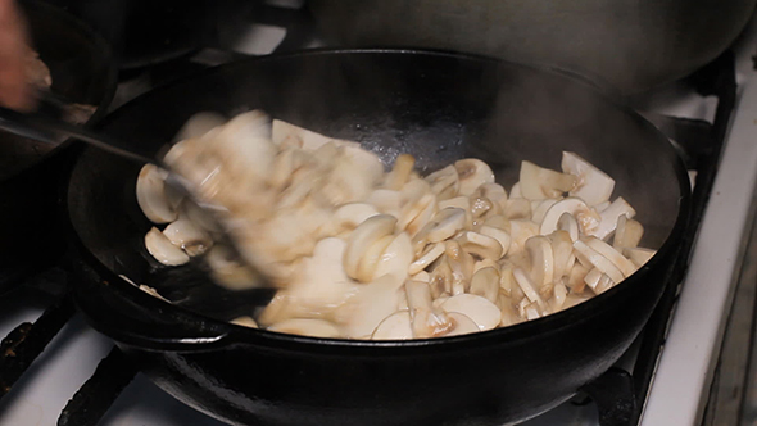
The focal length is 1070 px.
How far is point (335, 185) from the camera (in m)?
0.59
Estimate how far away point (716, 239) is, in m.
0.57
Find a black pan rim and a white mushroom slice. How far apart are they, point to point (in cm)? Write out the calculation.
Black pan rim: pixel (421, 345), depth ≈ 40.5 cm
White mushroom slice: pixel (307, 327), depth ≈ 49.6 cm
Offset across the image ≈ 4.9 cm
Depth offset = 49.6 - 40.5 = 9.1 cm
Straight-line distance = √(offset across the image² + depth offset²) = √(4.9² + 9.1²) = 10.3 cm
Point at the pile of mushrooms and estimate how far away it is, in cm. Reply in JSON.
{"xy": [390, 234], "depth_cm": 55.2}
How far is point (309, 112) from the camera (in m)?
0.66
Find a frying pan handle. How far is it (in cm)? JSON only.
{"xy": [143, 316], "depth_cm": 42.5}
